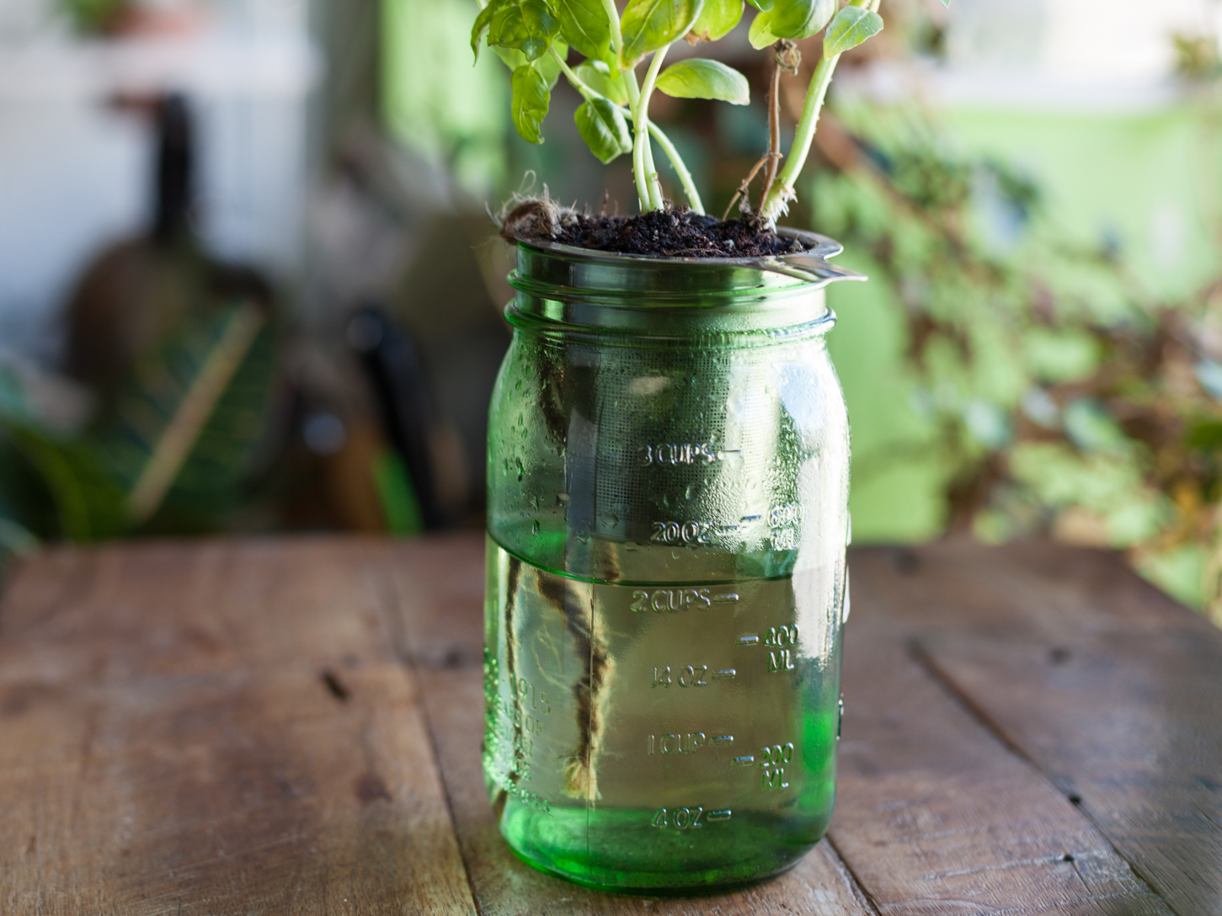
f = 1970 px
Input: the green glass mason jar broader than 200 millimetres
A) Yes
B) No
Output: B) No
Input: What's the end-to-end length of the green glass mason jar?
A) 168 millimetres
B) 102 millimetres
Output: A) 168 millimetres
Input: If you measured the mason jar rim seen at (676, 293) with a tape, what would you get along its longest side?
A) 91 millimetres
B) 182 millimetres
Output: A) 91 millimetres
